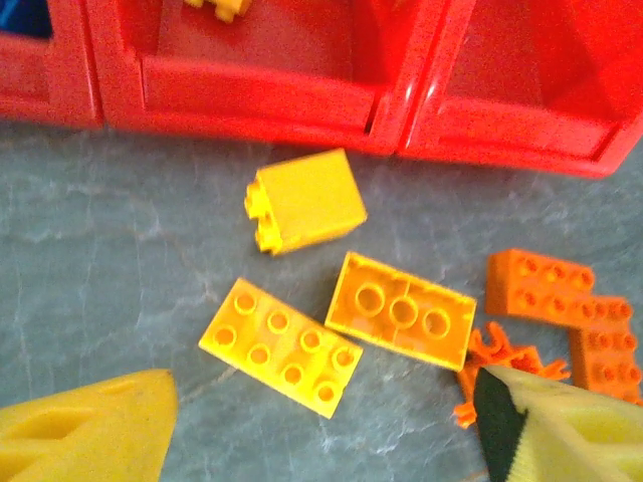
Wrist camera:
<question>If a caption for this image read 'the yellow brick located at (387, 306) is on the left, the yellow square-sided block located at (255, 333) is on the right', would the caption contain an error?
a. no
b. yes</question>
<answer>b</answer>
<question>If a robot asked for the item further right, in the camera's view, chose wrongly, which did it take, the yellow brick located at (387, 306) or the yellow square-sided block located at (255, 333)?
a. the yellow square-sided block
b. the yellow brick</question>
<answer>a</answer>
